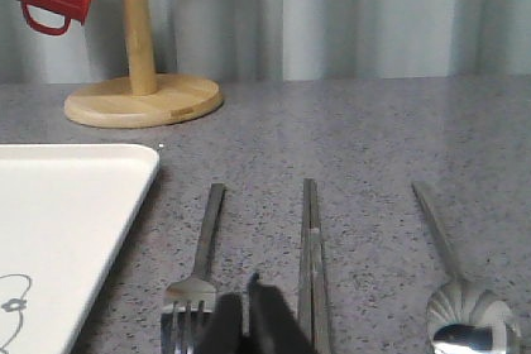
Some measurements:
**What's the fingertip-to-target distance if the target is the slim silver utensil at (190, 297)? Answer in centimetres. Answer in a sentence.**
Measured at the fingertips, my distance to the slim silver utensil at (190, 297) is 16.1 centimetres.

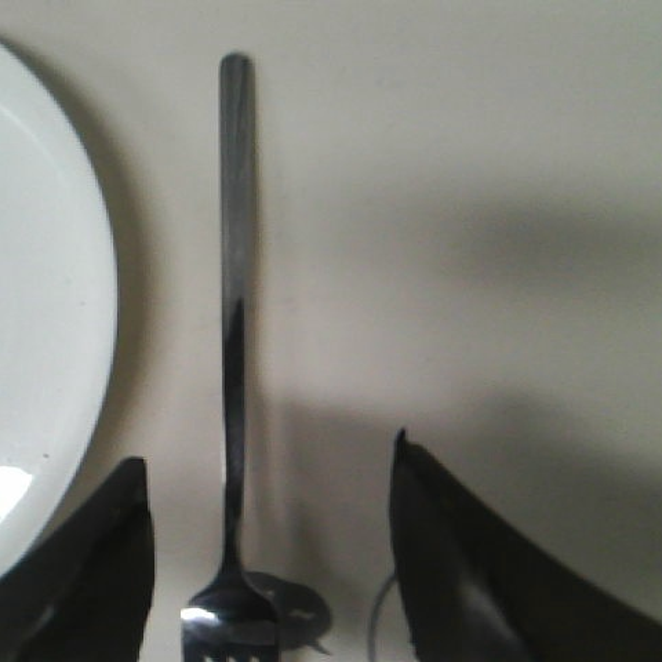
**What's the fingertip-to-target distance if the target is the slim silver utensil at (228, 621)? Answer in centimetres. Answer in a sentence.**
Measured at the fingertips, my distance to the slim silver utensil at (228, 621) is 6.6 centimetres.

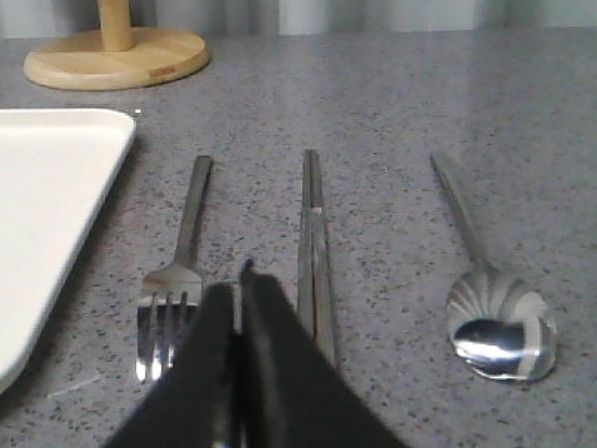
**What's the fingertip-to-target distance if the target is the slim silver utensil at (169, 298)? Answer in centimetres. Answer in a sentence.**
Measured at the fingertips, my distance to the slim silver utensil at (169, 298) is 15.7 centimetres.

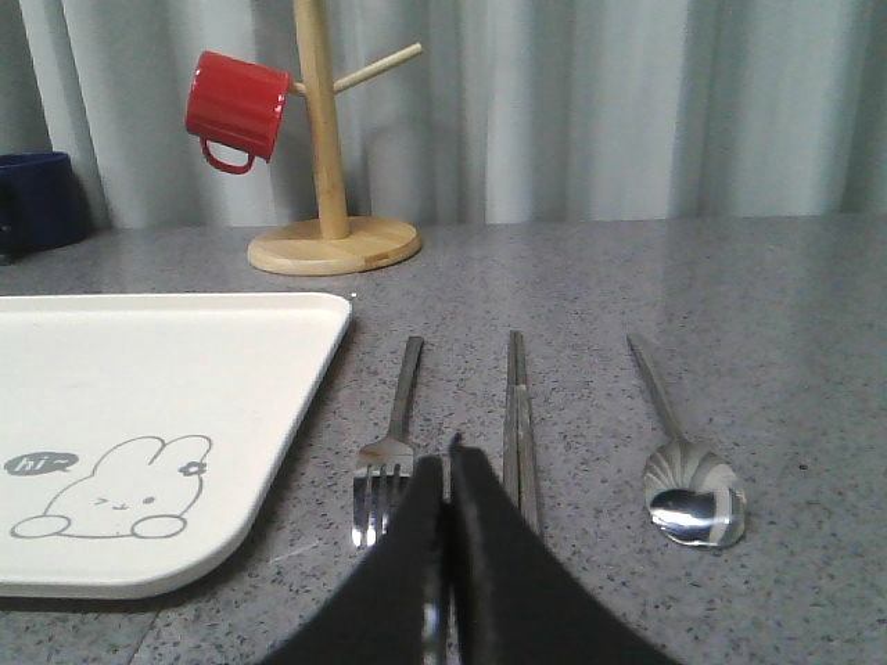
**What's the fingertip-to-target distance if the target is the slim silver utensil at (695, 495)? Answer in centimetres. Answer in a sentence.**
Measured at the fingertips, my distance to the slim silver utensil at (695, 495) is 17.1 centimetres.

